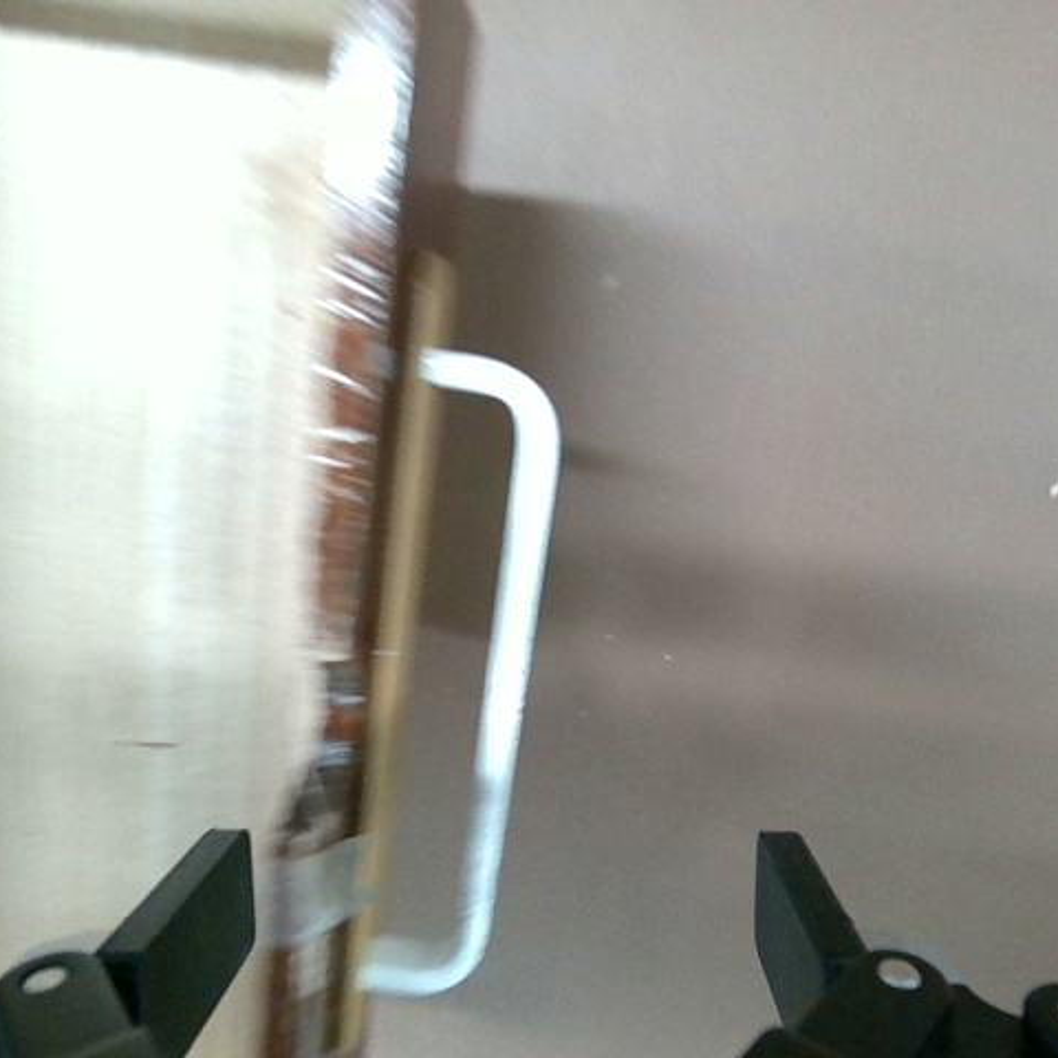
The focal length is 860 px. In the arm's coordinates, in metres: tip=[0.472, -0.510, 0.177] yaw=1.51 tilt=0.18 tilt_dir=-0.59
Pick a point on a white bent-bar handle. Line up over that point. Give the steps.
White bent-bar handle: at (406, 964)
Going straight down, the gripper lands at: (580, 577)
Error right in the picture ≈ -0.036 m
Error up in the picture ≈ -0.063 m
Picture right, in the arm's axes = (cos(yaw), sin(yaw)) = (cos(1.51), sin(1.51)) = (0.061, 0.998)
Picture up, in the arm's axes = (-sin(yaw), cos(yaw)) = (-0.998, 0.061)
Move = error right × picture right + error up × picture up = -0.036 × (0.061, 0.998) + (-0.063) × (-0.998, 0.061) = (0.061, -0.040) m
New position = tip + move = (0.472, -0.510) + (0.061, -0.040) = (0.533, -0.550) m
Length of the move = √(0.061² + (-0.040)²) = 0.073 m
Lined up before the move (within 0.02 m)? 0.073 ≥ 0.02, so no
